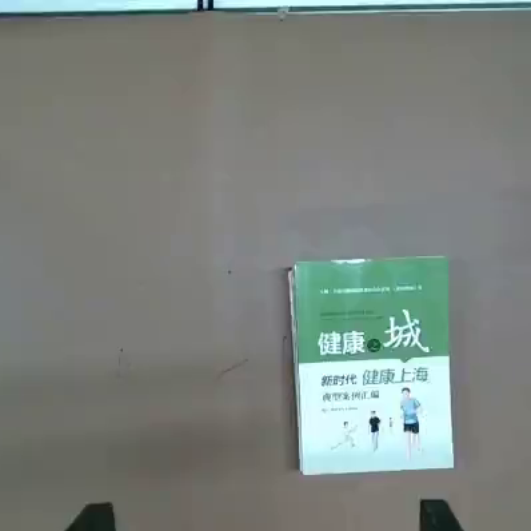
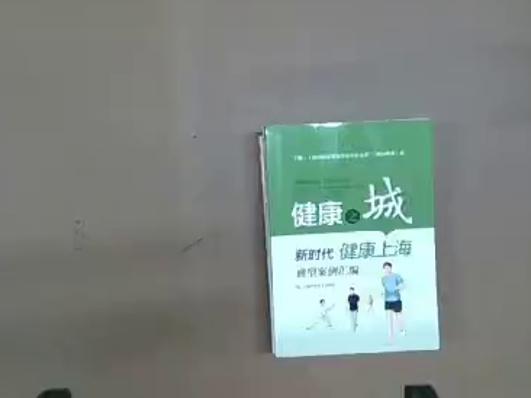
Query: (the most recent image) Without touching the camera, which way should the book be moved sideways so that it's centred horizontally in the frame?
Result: Left
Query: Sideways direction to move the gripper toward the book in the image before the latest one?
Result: Right
